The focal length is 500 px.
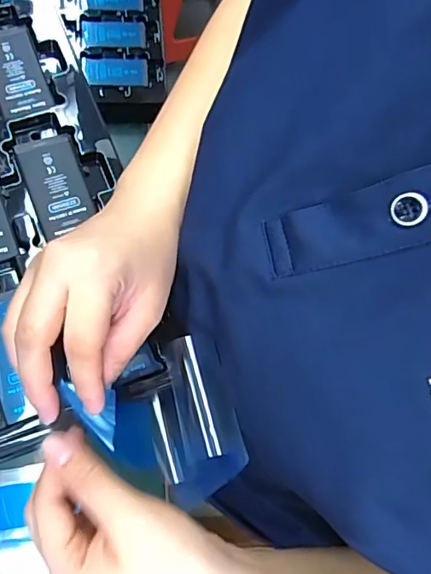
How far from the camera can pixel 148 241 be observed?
0.873 feet

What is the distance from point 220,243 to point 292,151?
5.2cm

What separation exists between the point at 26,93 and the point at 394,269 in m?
0.305

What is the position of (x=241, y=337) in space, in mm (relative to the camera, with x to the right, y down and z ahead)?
(9, 22, 235)

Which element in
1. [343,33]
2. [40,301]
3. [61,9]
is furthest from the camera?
[61,9]

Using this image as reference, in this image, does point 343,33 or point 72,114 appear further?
point 72,114

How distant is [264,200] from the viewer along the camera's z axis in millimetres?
230

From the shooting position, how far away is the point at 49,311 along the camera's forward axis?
23.6 cm

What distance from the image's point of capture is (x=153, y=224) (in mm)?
272

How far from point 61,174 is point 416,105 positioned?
0.800 ft

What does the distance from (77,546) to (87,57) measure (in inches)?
23.06

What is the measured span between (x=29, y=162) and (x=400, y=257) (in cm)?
26.7

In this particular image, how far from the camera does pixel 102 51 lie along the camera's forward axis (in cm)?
63.5

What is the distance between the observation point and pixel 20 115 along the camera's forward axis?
0.362 meters

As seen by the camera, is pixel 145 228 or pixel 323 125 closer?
pixel 323 125

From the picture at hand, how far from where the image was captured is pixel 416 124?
198 mm

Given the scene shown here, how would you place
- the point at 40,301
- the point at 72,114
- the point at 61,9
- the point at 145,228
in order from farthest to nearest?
the point at 61,9 > the point at 72,114 > the point at 145,228 > the point at 40,301

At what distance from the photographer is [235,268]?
0.784 feet

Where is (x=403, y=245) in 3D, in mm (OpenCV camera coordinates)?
(65, -16, 203)

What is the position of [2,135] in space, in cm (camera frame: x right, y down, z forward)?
(-16.2, -11.6, 35.1)

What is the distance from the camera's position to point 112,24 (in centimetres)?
64.9

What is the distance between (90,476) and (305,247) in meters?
0.147
